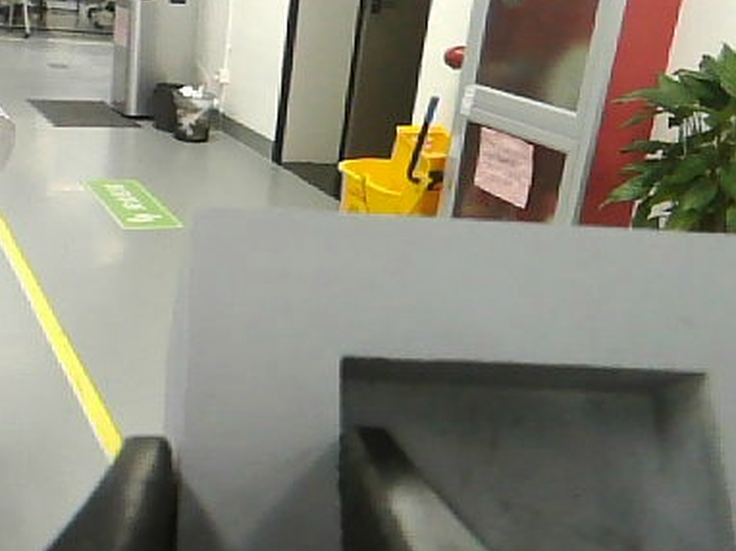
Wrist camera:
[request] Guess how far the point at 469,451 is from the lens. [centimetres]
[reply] 13.5 cm
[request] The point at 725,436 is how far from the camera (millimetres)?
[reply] 134 mm
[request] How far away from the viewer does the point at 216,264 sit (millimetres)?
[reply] 121 mm
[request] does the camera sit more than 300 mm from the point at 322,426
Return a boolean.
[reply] false
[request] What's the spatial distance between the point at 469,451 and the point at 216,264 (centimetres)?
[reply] 4.4 cm
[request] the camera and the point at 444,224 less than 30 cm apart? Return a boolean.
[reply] true
